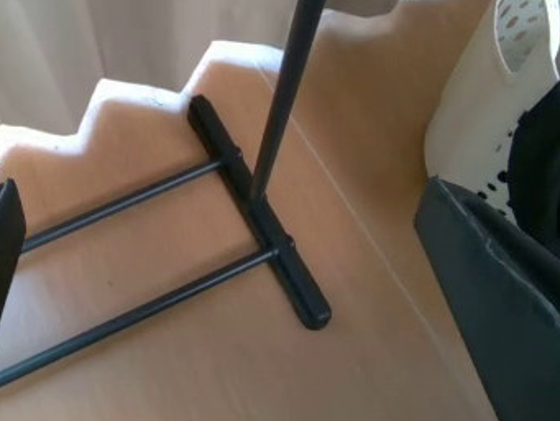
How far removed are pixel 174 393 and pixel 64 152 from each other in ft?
1.383

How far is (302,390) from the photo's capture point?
74.4 cm

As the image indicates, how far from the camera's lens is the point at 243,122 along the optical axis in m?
0.913

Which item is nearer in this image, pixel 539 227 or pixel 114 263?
pixel 539 227

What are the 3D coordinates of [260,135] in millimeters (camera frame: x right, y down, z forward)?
(-36, -125, 906)

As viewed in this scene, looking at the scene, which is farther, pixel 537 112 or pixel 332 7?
pixel 332 7

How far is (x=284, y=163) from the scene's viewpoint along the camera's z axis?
89.1 cm

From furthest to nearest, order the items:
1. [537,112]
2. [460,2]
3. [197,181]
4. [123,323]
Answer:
[460,2], [197,181], [123,323], [537,112]

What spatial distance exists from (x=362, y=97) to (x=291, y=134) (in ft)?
0.495

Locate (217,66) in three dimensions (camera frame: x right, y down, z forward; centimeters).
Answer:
(-11.3, -25.5, 95.2)

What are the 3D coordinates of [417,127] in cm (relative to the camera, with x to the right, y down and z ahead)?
(22.6, -14.0, 96.5)

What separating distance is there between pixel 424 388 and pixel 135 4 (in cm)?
65.9

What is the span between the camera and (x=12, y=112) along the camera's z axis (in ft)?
2.469

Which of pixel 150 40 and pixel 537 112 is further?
pixel 150 40

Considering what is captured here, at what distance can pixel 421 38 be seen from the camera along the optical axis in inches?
41.46

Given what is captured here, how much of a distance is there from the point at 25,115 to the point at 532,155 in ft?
2.160

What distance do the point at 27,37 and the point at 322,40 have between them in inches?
22.05

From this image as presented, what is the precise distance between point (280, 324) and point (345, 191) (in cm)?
24.5

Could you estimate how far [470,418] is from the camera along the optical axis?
2.522 feet

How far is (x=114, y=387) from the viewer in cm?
69.9

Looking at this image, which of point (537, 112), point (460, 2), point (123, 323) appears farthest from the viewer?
point (460, 2)

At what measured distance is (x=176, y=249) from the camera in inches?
31.40

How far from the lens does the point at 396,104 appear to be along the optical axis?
979 millimetres
